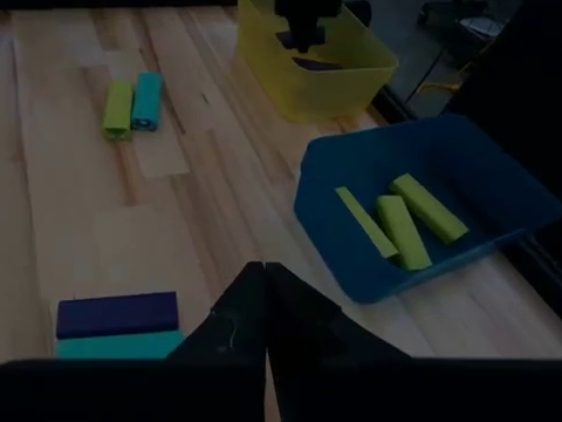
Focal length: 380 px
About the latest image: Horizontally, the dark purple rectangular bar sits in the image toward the left.
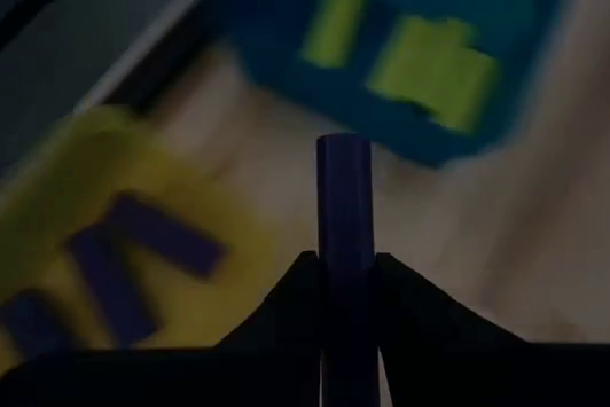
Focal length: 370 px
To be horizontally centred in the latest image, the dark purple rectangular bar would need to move right.
